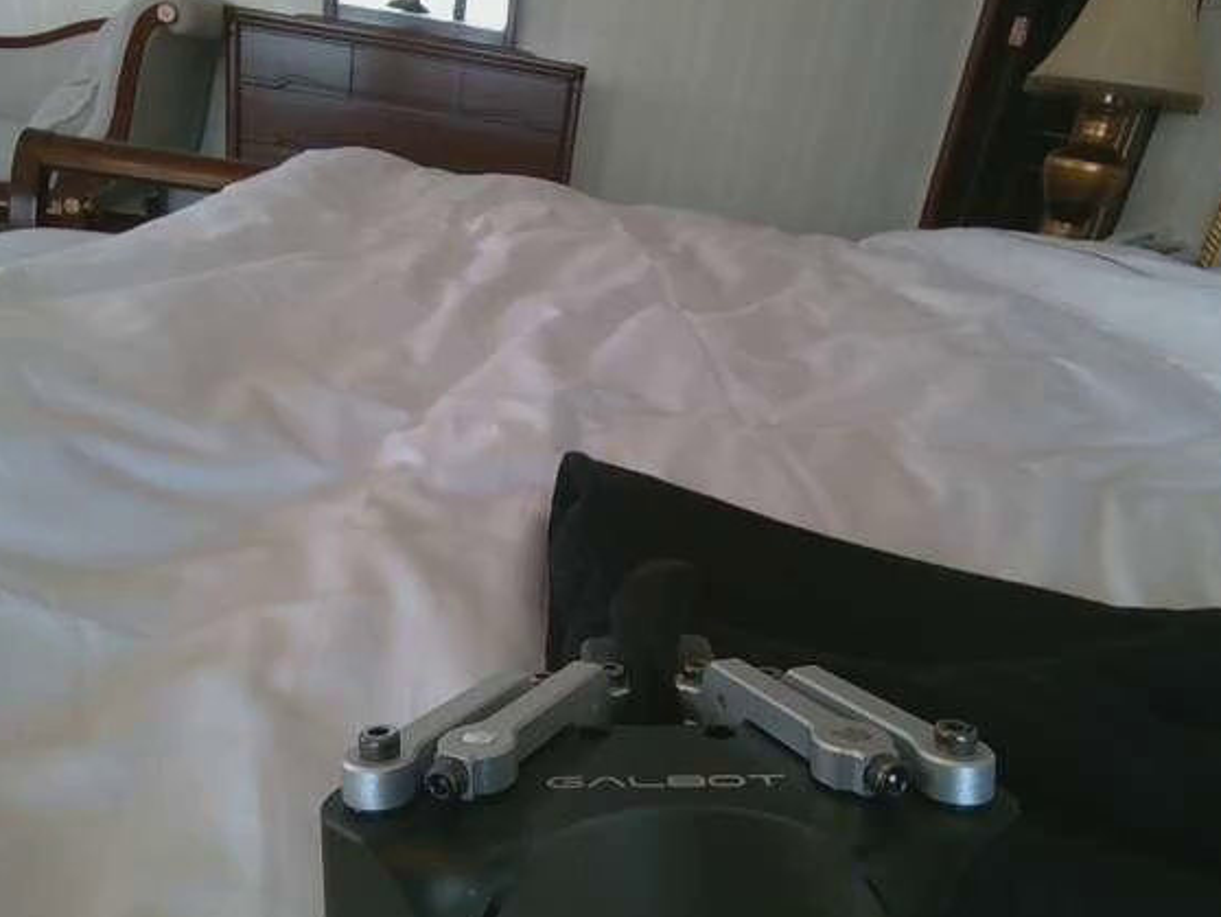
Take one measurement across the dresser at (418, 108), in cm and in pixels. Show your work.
Real size: about 112.8 cm
Edge pixels: (228, 84), (573, 129)
Apparent size = sqrt((573 - 228)^2 + (129 - 84)^2) = 348 px
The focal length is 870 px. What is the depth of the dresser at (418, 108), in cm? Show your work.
Depth = focal length * real size / apparent size = 870 * 112.8 / 348 = 282.0 cm
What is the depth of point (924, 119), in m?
3.555
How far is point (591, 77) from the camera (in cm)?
334.7
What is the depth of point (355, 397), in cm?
46.6
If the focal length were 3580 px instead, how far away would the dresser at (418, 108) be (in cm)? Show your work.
Depth = focal length * real size / apparent size = 3580 * 112.8 / 348 = 1160.4 cm
